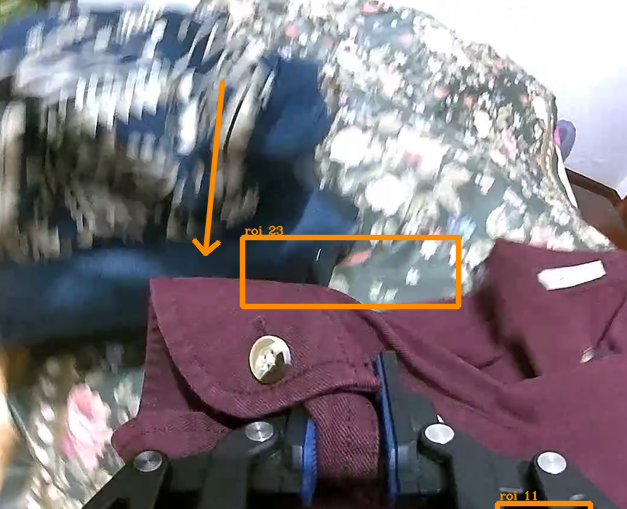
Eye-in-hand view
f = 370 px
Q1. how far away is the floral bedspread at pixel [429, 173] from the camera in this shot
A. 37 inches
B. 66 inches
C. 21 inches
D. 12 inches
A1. D. 12 inches

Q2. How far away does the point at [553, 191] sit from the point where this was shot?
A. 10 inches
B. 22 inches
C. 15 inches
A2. B. 22 inches

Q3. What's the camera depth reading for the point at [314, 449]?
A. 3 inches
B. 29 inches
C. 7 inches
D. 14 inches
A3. A. 3 inches

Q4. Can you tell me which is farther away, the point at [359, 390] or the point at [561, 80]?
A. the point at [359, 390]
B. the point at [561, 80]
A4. B. the point at [561, 80]

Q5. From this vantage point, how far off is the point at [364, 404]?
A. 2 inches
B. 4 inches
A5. B. 4 inches

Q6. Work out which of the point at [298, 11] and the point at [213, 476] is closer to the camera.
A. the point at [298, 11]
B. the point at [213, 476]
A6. B. the point at [213, 476]

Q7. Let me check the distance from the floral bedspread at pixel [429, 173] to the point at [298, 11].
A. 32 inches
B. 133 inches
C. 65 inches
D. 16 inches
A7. D. 16 inches

